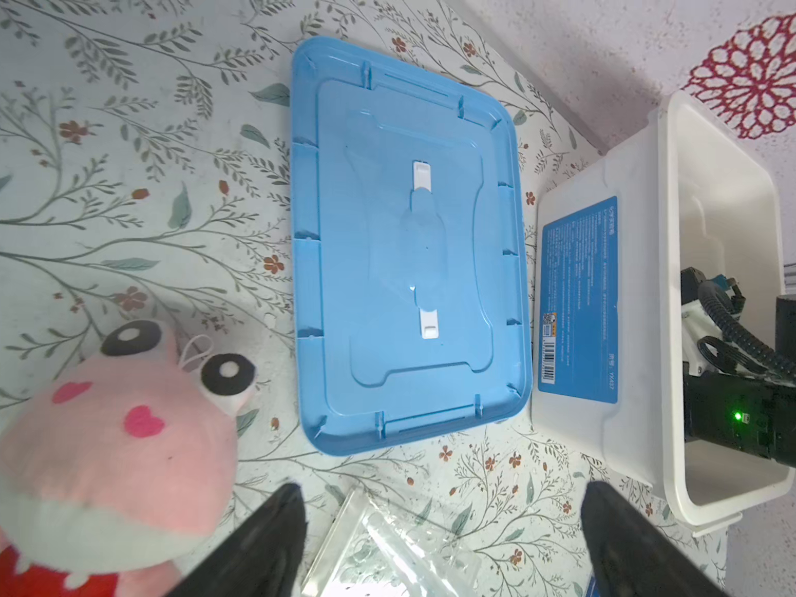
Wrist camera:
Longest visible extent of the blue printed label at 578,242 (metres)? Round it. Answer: 0.18 m
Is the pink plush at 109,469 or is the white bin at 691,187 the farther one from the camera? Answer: the white bin
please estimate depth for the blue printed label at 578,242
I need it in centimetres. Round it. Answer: 36 cm
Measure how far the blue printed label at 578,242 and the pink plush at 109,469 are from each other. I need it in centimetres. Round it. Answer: 38 cm
